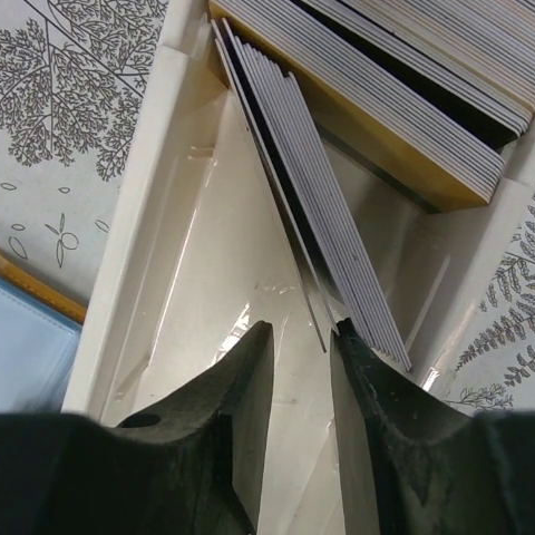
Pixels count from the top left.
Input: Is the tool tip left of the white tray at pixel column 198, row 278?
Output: No
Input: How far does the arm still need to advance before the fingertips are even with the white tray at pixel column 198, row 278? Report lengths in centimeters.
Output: 3.6cm
